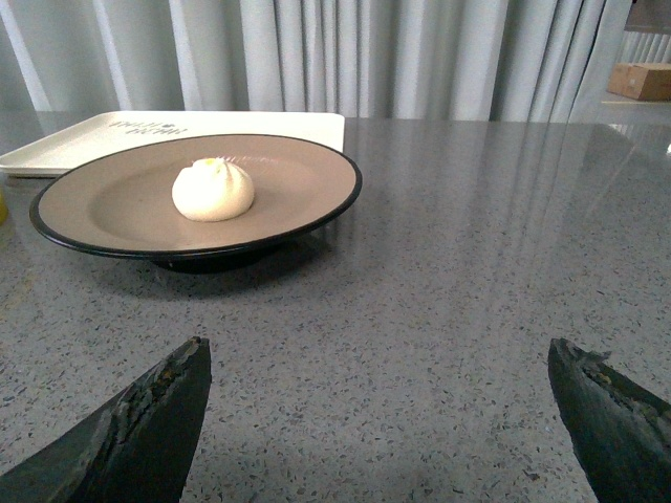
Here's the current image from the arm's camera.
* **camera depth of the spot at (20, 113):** 69.8 cm
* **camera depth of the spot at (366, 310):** 24.2 cm
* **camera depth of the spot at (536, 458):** 16.1 cm
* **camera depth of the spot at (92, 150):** 51.5 cm
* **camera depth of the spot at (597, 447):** 8.3 cm
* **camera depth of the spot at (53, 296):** 25.2 cm
